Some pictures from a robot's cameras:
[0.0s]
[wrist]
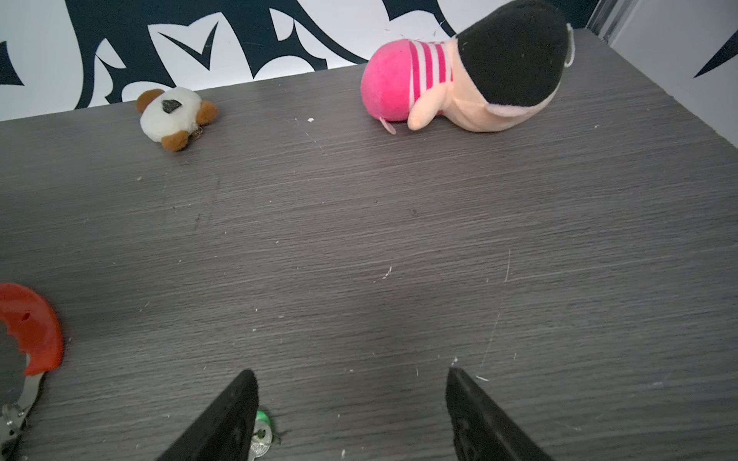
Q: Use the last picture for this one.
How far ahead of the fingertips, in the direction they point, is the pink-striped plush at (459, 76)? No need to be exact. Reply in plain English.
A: The pink-striped plush at (459, 76): 21 cm.
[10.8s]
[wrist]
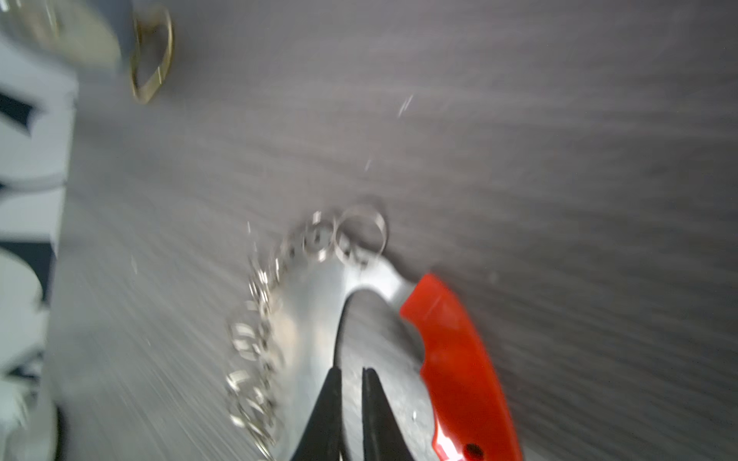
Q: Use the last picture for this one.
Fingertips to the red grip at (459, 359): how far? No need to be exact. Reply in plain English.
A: 4 cm from the fingertips.
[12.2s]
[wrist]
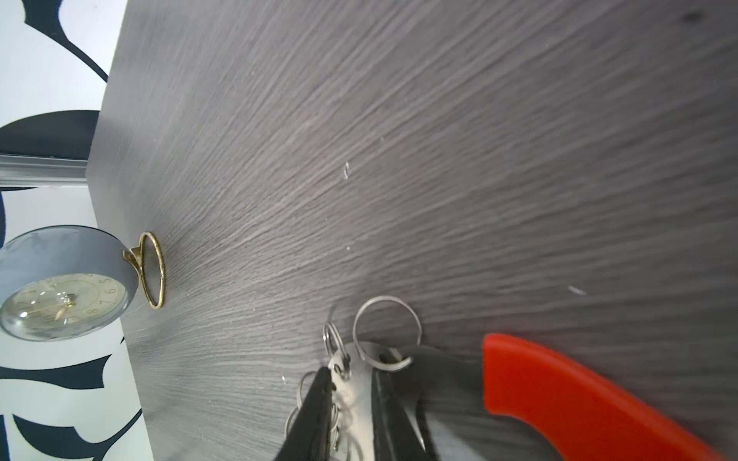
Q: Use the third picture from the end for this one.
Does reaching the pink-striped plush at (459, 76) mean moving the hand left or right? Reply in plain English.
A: It's right for the pink-striped plush at (459, 76).
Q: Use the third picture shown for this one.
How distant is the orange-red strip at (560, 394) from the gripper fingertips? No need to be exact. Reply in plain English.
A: 6 cm, roughly.
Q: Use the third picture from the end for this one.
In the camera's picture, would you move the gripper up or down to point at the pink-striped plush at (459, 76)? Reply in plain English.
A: Up, in the image.
